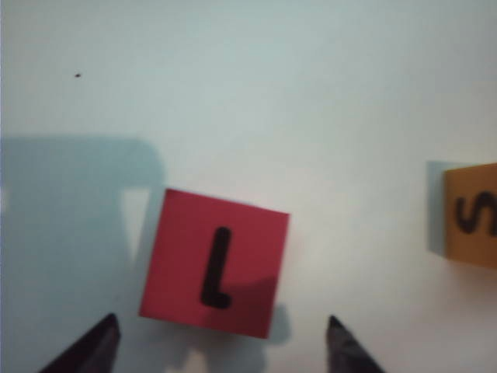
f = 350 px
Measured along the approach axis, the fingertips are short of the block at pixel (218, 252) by 4.4 cm.
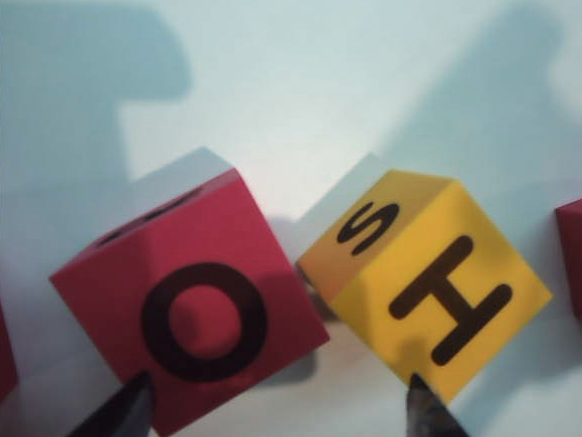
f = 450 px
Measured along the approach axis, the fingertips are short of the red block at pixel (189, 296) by 2.4 cm.
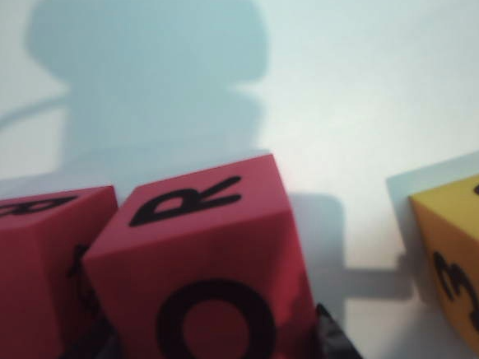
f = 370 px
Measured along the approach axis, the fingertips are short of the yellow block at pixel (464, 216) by 2.3 cm.
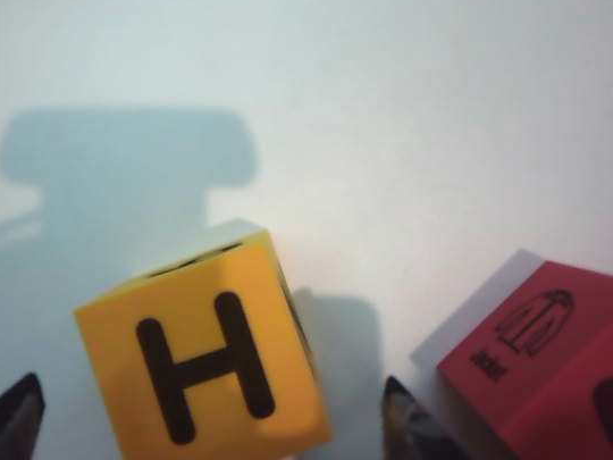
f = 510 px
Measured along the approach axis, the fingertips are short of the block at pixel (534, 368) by 2.8 cm.
